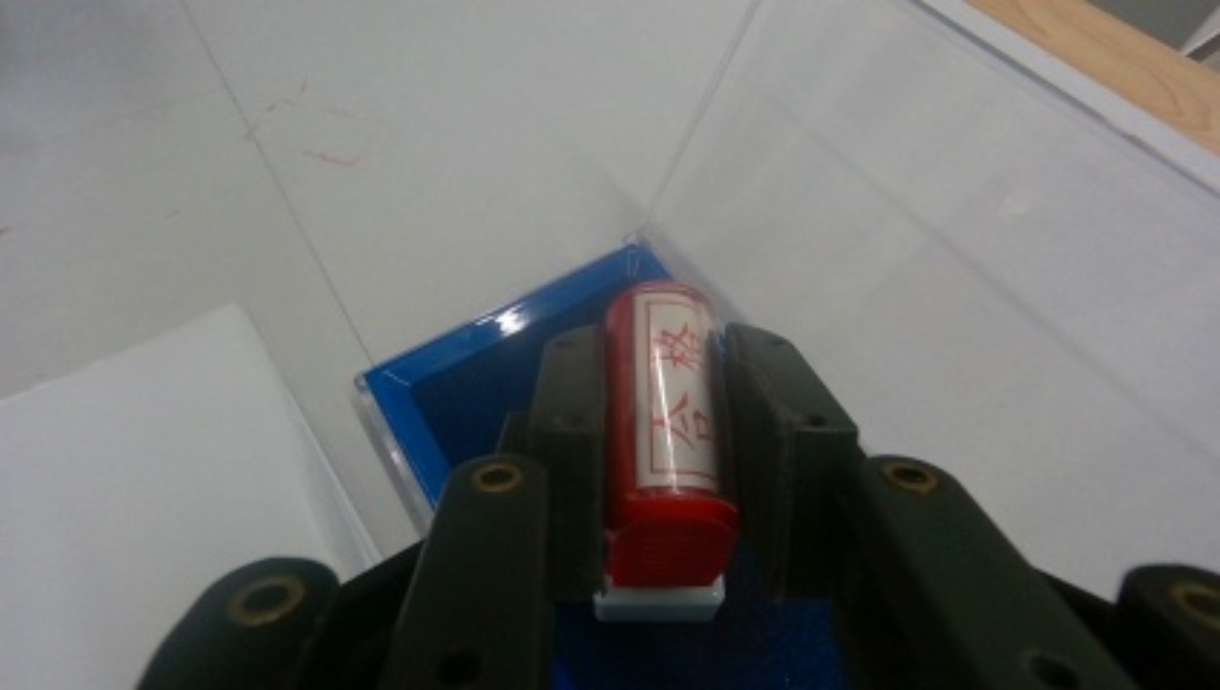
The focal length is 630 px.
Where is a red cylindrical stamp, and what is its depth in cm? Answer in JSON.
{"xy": [671, 513], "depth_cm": 8.1}
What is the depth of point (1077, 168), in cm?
23.0
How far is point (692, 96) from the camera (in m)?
0.240
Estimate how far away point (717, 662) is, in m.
0.123
